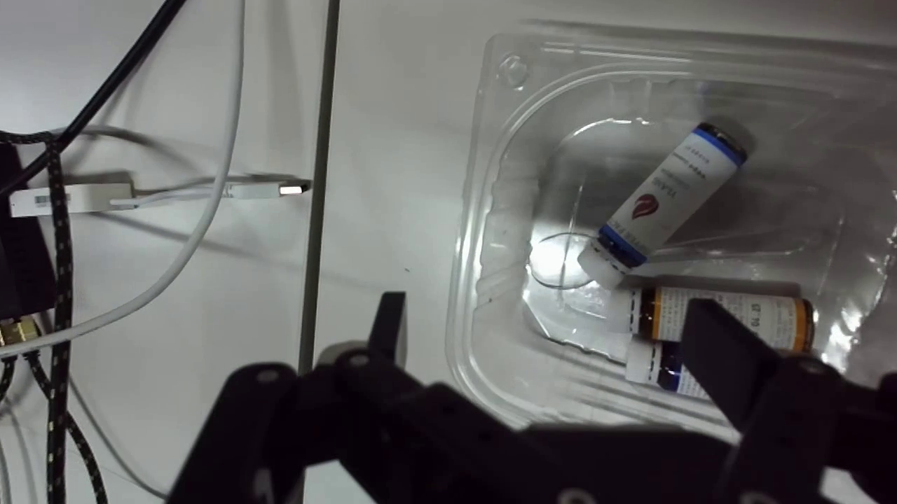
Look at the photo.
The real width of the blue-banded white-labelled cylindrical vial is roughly 2 centimetres.
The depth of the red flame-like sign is 22 centimetres.
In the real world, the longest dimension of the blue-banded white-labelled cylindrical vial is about 8 centimetres.
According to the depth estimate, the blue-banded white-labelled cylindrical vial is 20 centimetres from the camera.
